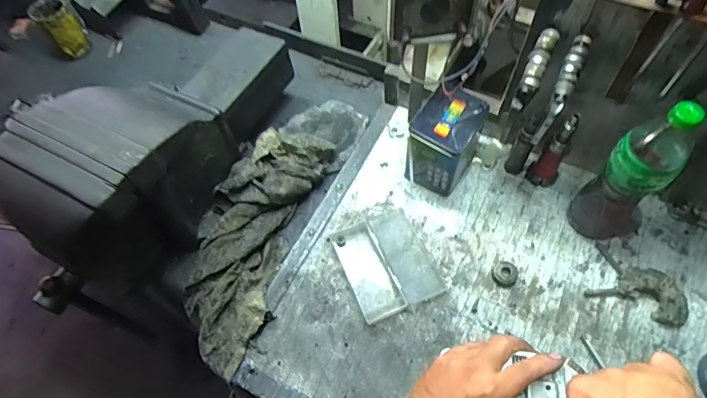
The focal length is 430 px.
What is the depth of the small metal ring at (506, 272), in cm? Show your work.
Edge pixels: (490, 274), (518, 274)
Physical size across the view ≈ 4.3 cm
Size in pixels = 518 - 490 = 28 px
Depth = focal length · physical size / size in pixels = 430 · 4.3 / 28 = 66.0 cm
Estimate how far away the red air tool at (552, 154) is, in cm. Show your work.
Edge pixels: (580, 114), (527, 179)
Physical size across the view ≈ 13.9 cm
Size in pixels = √((580 - 527)² + (179 - 114)²) = 84 px
Depth = focal length · physical size / size in pixels = 430 · 13.9 / 84 = 71.2 cm
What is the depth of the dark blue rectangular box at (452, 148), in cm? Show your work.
Edge pixels: (465, 92), (418, 184)
Physical size across the view ≈ 17.9 cm
Size in pixels = √((465 - 418)² + (184 - 92)²) = 103 px
Depth = focal length · physical size / size in pixels = 430 · 17.9 / 103 = 74.7 cm
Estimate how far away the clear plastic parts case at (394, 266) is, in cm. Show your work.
Edge pixels: (367, 219), (407, 307)
Physical size across the view ≈ 15.6 cm
Size in pixels = √((407 - 367)² + (307 - 219)²) = 97 px
Depth = focal length · physical size / size in pixels = 430 · 15.6 / 97 = 69.2 cm
